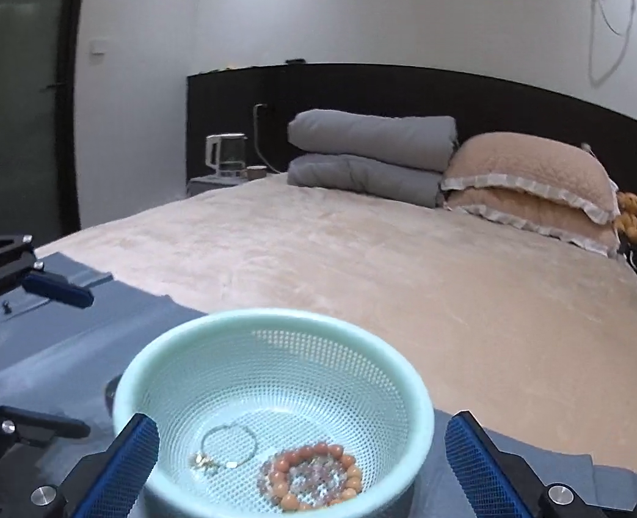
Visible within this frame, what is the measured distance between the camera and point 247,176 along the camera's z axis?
179.3 cm

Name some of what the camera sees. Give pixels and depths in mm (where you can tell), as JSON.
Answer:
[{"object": "mint perforated basket", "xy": [396, 377], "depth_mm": 261}, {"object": "thin gold chain bracelet", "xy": [228, 445]}, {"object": "orange bead bracelet", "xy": [313, 475]}]

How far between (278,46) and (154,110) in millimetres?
814

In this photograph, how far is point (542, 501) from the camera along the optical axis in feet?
0.205

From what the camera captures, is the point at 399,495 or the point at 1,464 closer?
the point at 399,495

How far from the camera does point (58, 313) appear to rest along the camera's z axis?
42.6cm

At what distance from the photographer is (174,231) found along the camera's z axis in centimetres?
80.7

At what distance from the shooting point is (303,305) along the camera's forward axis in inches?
19.46

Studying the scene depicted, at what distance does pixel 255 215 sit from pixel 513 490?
0.932 meters

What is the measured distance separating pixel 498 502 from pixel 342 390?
0.242 meters

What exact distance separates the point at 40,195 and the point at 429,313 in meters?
1.846

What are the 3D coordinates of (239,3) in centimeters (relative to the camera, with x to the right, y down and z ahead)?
(-44.2, -159.0, 188.8)

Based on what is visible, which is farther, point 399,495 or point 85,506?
point 399,495

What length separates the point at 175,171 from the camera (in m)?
2.262

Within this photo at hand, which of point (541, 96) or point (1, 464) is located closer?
point (1, 464)

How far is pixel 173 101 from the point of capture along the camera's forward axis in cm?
210.6

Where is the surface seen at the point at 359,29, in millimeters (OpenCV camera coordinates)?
(219, -1174, 1644)

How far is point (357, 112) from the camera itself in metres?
1.719
